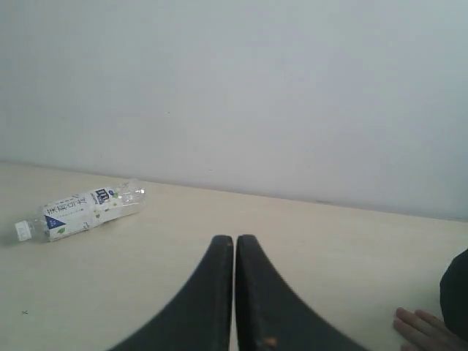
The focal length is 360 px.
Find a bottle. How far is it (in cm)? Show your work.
Position in the image: (80, 212)
Edges: (75, 195), (86, 229)
Apparent size = sqrt((86 - 75)**2 + (229 - 195)**2) = 36 px
Real size ~ 6.1 cm
Depth = focal length * real size / apparent size = 360 * 6.1 / 36 = 61.0 cm
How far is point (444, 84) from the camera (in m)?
0.650
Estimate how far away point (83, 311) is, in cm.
48.6
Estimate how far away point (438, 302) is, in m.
0.549
